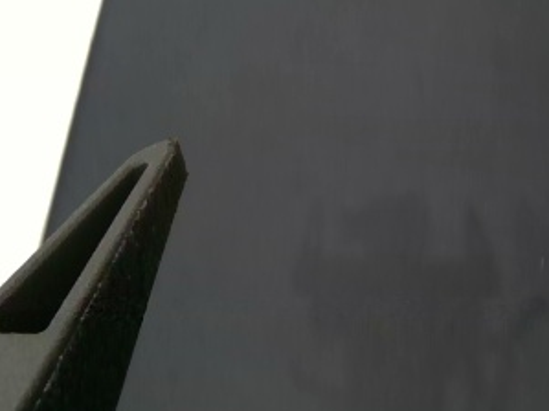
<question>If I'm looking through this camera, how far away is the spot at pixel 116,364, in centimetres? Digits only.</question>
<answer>9.6</answer>
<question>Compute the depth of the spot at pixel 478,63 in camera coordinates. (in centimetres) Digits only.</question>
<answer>46.3</answer>
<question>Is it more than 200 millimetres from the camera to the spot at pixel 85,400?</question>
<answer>Nope.</answer>
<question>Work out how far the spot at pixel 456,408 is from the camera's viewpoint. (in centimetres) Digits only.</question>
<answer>36.2</answer>
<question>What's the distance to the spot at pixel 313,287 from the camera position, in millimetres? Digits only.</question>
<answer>415</answer>
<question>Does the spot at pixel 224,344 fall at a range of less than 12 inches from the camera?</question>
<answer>Nope.</answer>
